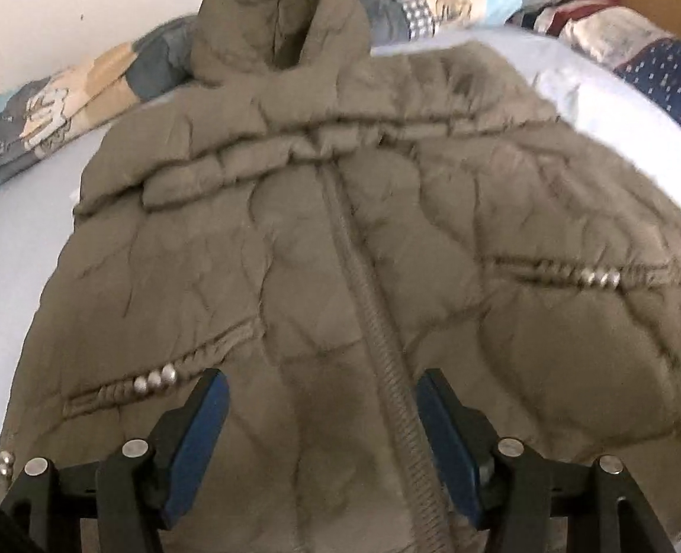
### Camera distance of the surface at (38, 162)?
21.9 inches.

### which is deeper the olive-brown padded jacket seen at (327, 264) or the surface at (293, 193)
The surface at (293, 193).

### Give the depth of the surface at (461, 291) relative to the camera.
7.1 inches.

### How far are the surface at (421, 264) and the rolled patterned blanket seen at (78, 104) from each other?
29.0 inches.

